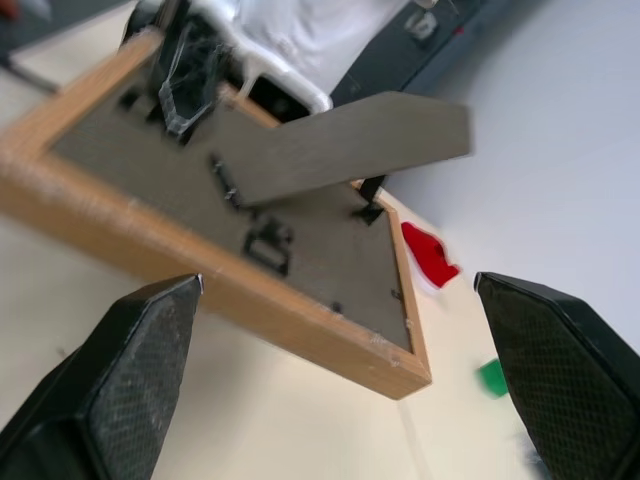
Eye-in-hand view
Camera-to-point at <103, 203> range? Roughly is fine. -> It's about 4 inches away.
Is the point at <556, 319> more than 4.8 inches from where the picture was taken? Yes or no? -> no
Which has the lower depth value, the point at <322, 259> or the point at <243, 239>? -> The nearer one is the point at <243, 239>.
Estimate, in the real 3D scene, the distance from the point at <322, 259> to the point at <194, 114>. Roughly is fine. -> Close to 3 inches.
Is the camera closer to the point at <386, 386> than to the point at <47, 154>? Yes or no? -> no
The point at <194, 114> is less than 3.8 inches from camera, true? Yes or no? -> no
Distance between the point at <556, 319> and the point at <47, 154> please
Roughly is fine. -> Roughly 5 inches in a straight line.
